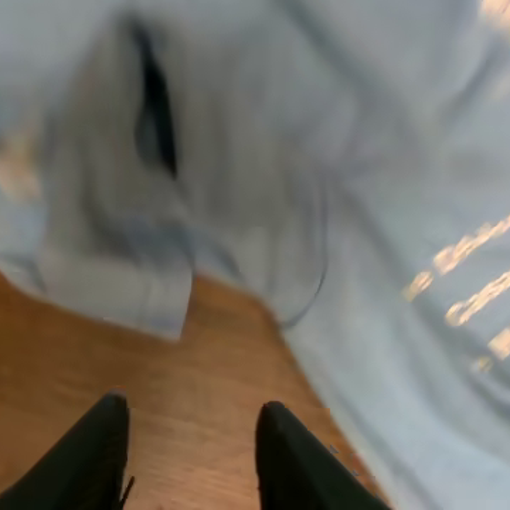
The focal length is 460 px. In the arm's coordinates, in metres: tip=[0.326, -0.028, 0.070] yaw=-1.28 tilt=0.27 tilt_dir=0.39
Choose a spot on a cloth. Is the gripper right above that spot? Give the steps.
Cloth: at (403, 193)
Spot straight below the gripper: (199, 307)
Offset right in the picture ≈ 0.071 m
Offset up in the picture ≈ 0.043 m
Picture right, in the arm's axes = (cos(yaw), sin(yaw)) = (cos(-1.28), sin(-1.28)) = (0.287, -0.958)
Picture up, in the arm's axes = (-sin(yaw), cos(yaw)) = (0.958, 0.287)
Move = offset right × picture right + offset up × picture up = 0.071 × (0.287, -0.958) + 0.043 × (0.958, 0.287) = (0.062, -0.056) m
Target = tip + move = (0.326, -0.028) + (0.062, -0.056) = (0.388, -0.084) m
Distance to move = √(0.062² + (-0.056)²) = 0.084 m
Lined up (within 0.02 m)? 0.084 ≥ 0.02, so no
